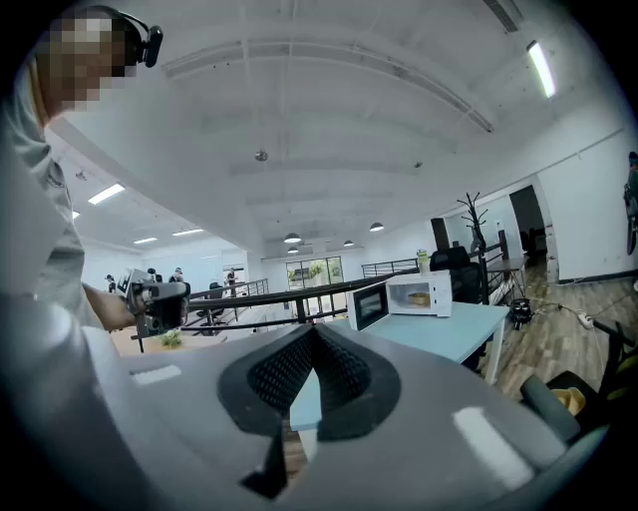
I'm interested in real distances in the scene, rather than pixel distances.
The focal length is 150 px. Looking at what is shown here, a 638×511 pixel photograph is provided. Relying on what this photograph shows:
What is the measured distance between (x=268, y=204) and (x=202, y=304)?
171.03 inches

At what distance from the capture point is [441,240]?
4.60 m

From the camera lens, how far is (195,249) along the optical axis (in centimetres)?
538.7

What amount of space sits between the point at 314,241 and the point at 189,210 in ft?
20.30

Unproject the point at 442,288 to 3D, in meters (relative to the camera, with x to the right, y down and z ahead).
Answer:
(0.804, 0.248, 0.769)

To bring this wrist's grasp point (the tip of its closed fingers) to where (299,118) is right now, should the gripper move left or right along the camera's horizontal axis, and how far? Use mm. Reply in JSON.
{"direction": "left", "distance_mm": 254}

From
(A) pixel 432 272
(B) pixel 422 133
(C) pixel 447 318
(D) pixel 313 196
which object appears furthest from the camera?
(D) pixel 313 196

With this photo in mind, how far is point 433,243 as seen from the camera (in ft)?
14.97

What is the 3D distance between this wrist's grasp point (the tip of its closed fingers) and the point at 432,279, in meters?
1.08

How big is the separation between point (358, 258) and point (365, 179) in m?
5.11

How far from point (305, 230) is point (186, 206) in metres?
5.63

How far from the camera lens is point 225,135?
2.15 metres

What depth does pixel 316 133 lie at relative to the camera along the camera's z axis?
2601mm

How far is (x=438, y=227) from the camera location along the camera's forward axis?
15.434 feet

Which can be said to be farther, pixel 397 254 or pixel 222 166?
pixel 397 254

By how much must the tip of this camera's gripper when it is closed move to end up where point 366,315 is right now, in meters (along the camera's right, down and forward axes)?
(0.335, 0.365, 0.772)

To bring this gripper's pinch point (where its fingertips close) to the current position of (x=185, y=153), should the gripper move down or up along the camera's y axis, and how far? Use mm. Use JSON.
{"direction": "up", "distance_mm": 1696}

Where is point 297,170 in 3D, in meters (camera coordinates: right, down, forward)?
(-0.433, -2.063, 3.661)

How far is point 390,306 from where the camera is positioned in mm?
1030

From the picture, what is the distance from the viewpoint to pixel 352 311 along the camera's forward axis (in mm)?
859

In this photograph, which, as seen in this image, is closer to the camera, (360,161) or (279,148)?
(279,148)

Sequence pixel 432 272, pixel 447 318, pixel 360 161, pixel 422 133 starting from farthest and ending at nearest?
pixel 360 161 > pixel 422 133 > pixel 432 272 > pixel 447 318

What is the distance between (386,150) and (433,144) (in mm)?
1322

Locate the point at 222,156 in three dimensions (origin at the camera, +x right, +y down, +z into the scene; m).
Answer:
(-1.949, -1.989, 2.636)

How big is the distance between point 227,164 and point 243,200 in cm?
161.7

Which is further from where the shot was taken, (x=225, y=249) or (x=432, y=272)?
(x=225, y=249)

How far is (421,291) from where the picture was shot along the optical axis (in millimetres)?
956
